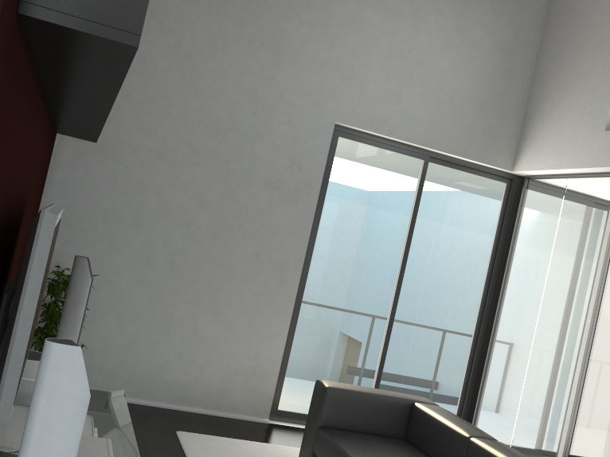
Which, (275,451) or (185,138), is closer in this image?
(275,451)

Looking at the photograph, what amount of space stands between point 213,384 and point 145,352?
65cm

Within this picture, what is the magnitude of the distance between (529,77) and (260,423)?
4.10 m

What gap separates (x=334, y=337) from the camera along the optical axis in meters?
6.44

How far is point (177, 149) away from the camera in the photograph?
5.81m

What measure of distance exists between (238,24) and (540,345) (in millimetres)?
3764

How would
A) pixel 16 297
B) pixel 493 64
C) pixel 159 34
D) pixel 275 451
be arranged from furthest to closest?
pixel 493 64, pixel 159 34, pixel 275 451, pixel 16 297

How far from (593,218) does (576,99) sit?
107 cm

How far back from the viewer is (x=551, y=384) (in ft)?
19.5

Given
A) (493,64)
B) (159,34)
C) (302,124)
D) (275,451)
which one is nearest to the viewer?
(275,451)

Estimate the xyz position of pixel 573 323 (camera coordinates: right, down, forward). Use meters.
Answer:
(2.18, 0.77, 5.84)

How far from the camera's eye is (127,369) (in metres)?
5.77

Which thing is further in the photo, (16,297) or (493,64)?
(493,64)

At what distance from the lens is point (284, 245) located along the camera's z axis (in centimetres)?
614

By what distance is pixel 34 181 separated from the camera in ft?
13.4

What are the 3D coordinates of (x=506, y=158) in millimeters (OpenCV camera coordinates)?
(1910, -664, 6791)

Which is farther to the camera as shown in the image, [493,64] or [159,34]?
[493,64]

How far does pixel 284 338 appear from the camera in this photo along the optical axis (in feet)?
20.3

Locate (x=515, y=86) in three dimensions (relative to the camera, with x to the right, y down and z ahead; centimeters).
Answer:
(200, -135, 679)

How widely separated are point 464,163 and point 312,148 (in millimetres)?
1568

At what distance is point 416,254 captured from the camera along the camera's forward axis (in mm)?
6687

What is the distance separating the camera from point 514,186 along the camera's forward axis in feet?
22.8

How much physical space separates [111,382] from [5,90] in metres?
4.27
